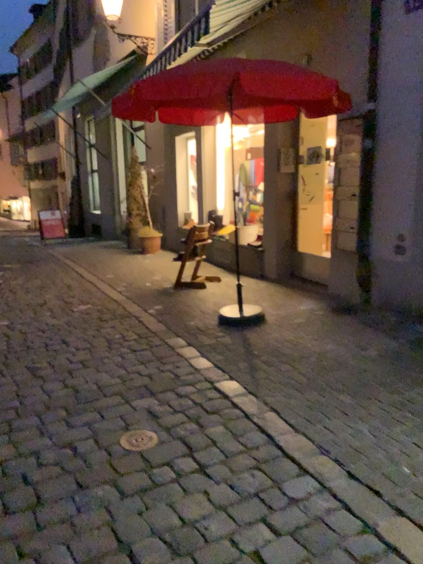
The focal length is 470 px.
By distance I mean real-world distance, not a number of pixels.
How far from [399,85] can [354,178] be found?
83 cm

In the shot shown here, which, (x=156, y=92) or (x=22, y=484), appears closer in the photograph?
(x=22, y=484)

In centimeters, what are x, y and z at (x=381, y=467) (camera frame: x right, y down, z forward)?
(76, 85, 208)

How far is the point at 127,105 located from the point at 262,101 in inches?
44.2

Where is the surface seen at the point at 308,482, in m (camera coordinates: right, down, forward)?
(0.42, 0.89, 2.02)

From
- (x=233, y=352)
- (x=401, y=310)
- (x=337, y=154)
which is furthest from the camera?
(x=337, y=154)

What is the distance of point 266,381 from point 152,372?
793mm

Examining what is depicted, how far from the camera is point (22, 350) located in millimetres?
3631

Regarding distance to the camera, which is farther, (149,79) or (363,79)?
(363,79)

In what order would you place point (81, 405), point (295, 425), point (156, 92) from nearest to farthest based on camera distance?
point (295, 425) < point (81, 405) < point (156, 92)

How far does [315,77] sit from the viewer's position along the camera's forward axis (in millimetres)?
3254

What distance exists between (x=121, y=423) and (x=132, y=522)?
778mm

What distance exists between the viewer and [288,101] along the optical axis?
10.6ft

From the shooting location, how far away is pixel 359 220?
4379 millimetres

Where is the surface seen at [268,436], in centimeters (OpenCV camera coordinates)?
(30, 81, 238)

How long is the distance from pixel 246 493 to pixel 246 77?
2.53 m

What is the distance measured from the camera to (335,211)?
4562mm

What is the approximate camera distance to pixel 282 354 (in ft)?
11.1

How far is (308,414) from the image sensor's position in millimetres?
2557

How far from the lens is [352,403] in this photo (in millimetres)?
2631

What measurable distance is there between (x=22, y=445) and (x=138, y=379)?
93 centimetres

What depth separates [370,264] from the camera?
14.2ft

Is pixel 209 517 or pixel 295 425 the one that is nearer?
pixel 209 517
